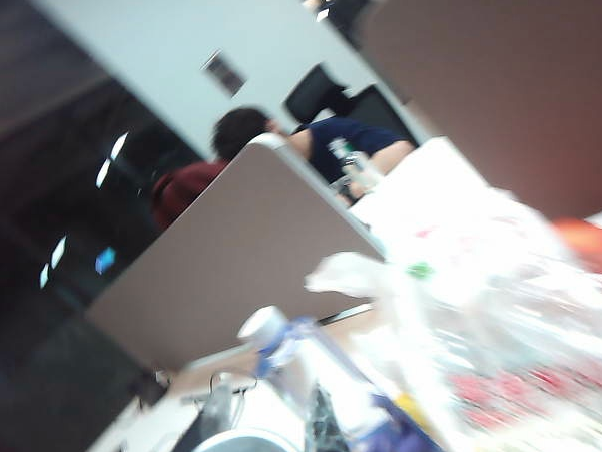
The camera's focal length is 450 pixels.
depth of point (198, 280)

37.9 inches.

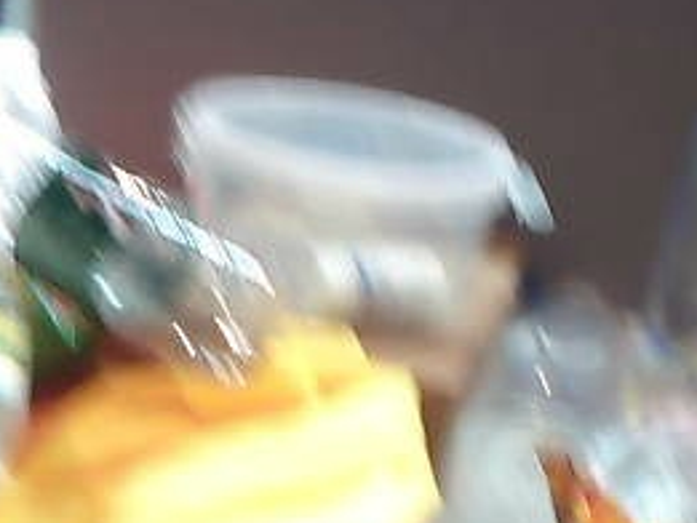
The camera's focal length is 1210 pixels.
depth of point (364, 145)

24.0 inches.

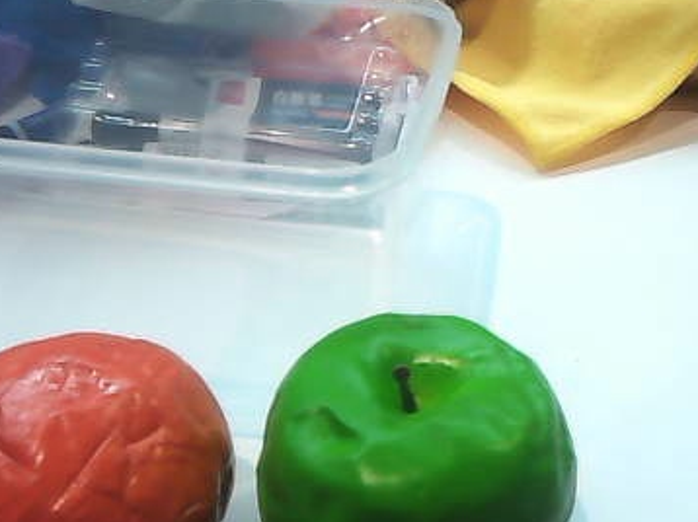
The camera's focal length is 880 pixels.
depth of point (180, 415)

8.3 inches.

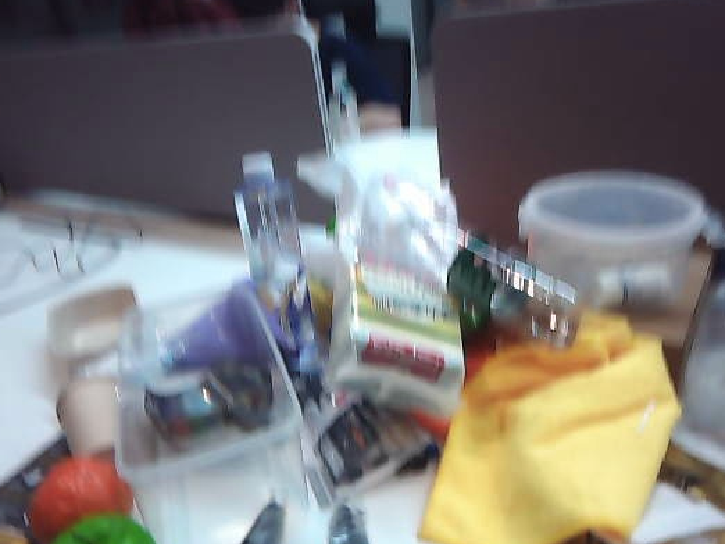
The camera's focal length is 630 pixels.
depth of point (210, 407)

22.9 inches.

